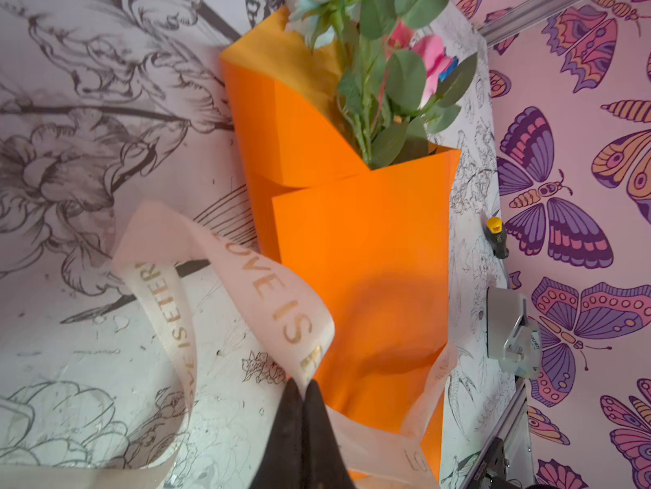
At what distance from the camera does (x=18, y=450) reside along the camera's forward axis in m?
0.108

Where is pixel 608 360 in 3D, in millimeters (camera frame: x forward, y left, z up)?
(585, -540, -207)

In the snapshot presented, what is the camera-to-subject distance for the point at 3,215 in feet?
0.349

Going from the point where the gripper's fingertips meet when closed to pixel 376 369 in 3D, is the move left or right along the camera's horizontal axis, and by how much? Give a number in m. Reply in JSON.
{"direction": "right", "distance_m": 0.050}

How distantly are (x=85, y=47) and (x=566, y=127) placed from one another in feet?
2.511

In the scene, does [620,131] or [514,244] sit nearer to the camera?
[620,131]

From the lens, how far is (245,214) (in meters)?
0.190

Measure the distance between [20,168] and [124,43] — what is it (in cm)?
8.3

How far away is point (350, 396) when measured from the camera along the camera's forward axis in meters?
0.206

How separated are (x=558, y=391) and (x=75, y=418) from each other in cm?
83.4

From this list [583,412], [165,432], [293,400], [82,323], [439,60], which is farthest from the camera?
[583,412]

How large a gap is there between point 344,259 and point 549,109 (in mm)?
663

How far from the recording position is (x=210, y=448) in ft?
0.549

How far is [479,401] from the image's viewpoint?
0.486 metres

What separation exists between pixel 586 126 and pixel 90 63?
768 mm

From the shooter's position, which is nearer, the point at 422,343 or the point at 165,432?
the point at 165,432

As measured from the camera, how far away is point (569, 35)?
57.1 cm

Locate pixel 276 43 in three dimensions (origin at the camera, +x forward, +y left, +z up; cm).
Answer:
(21.3, 4.0, 15.0)

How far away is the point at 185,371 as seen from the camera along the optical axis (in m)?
0.158

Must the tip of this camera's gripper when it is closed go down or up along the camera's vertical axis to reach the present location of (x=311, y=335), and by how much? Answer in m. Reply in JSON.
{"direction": "up", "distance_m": 0.023}

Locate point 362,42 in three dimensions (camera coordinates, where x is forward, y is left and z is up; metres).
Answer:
(0.224, -0.029, 0.154)

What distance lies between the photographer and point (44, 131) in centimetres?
11.6

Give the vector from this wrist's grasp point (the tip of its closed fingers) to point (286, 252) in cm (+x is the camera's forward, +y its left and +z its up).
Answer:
(4.9, 1.2, 4.5)

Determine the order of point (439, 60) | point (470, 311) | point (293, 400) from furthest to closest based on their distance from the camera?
point (470, 311), point (439, 60), point (293, 400)

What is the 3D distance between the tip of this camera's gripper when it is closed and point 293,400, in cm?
1.5

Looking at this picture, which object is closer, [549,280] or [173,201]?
[173,201]

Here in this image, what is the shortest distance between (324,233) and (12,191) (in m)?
0.150
